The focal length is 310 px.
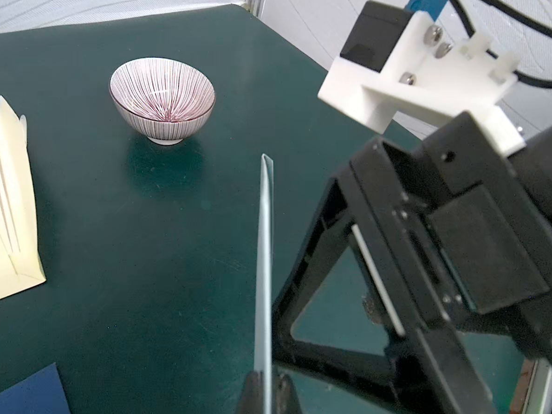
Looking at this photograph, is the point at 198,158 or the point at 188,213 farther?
the point at 198,158

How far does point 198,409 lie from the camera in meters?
0.22

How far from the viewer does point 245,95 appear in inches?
18.94

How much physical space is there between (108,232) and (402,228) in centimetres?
28.0

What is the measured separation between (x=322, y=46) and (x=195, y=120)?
0.42 m

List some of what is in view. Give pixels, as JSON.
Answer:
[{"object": "pale blue envelope", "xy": [264, 261]}]

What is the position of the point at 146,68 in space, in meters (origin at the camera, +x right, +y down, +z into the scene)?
(-0.154, -0.152, 0.371)

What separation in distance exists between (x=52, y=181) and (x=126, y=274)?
12.5 cm

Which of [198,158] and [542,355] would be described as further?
[198,158]

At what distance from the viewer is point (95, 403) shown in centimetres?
21.1

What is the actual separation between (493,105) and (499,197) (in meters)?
0.05

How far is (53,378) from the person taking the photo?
21.2 cm

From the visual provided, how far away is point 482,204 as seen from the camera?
82 mm

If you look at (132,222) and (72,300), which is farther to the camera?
(132,222)

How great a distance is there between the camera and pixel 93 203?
11.94 inches

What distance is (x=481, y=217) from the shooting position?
3.20 inches

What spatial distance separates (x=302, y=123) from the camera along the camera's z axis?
474 mm

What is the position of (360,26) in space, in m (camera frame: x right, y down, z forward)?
(0.038, -0.076, 0.143)
